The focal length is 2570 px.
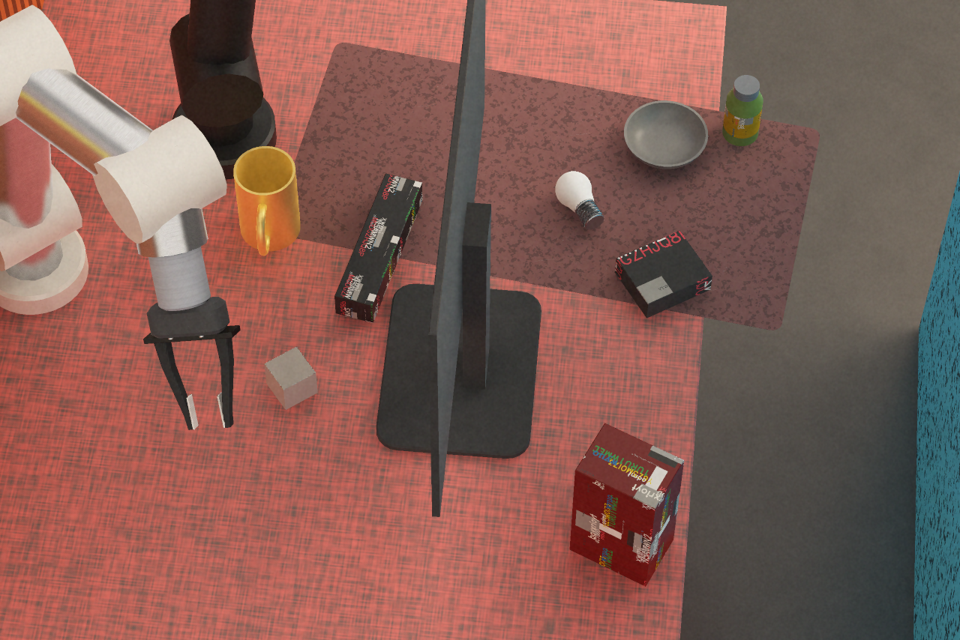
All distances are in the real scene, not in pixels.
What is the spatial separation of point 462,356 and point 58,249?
1.547ft

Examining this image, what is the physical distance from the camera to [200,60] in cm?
289.4

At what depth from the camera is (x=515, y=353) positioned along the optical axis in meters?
2.88

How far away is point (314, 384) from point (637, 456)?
1.358ft

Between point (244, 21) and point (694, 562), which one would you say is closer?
point (244, 21)

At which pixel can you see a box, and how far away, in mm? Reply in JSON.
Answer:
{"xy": [379, 248], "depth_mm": 2928}

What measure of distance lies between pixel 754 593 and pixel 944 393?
382mm

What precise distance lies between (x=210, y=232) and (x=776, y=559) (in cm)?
98.8

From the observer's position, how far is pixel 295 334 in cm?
290.5

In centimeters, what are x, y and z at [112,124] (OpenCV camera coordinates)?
(-36.3, -19.3, 253.7)

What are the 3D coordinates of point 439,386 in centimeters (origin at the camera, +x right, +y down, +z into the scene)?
(-3.8, 6.3, 244.0)

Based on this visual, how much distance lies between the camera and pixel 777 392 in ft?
12.02

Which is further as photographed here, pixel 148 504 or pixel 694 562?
pixel 694 562

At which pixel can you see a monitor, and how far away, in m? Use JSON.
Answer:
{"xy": [487, 328], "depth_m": 2.804}

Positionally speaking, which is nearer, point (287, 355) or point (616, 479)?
point (616, 479)

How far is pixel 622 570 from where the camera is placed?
2725 millimetres

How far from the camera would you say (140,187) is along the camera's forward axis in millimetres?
2510

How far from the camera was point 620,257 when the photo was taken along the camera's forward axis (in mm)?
2931

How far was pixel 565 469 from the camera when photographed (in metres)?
2.81
